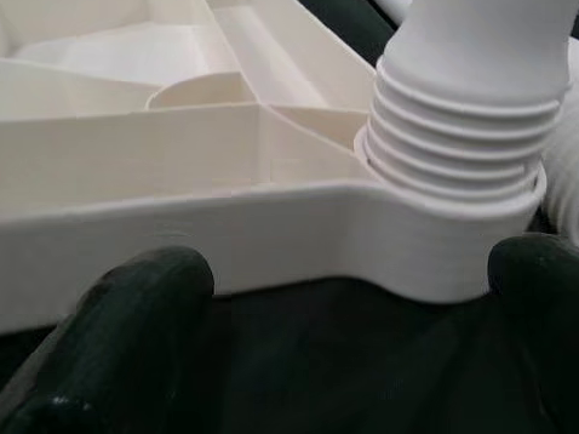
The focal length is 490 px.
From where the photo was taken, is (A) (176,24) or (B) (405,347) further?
(A) (176,24)

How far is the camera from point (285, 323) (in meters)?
0.137

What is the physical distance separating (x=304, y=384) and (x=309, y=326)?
1.8cm

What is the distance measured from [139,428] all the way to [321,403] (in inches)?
2.39

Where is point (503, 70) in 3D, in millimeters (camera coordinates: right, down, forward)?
(48, -33, 107)

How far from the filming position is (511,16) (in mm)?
102

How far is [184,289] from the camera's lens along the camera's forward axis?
0.082 meters

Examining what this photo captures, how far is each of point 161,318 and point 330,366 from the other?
6.5cm

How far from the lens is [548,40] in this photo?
4.17 inches

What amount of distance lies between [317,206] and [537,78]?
60mm

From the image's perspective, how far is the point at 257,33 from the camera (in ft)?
1.072

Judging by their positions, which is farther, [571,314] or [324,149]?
[324,149]

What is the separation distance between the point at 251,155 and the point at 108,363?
0.356 ft

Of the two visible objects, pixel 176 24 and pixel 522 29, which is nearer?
pixel 522 29

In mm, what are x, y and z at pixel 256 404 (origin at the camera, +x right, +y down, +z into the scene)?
(-8, 44, 116)

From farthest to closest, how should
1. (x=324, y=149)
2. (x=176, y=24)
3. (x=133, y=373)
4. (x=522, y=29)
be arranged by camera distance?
1. (x=176, y=24)
2. (x=324, y=149)
3. (x=522, y=29)
4. (x=133, y=373)

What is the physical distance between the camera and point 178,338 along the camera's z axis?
76 mm

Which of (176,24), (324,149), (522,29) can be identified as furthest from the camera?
(176,24)

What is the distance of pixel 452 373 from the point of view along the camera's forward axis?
123 millimetres

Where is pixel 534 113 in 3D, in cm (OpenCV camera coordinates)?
(5.7, -2.4, 11.1)

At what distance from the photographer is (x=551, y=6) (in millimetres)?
101

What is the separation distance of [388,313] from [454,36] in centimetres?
7.6

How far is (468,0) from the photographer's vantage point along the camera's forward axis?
0.104 meters
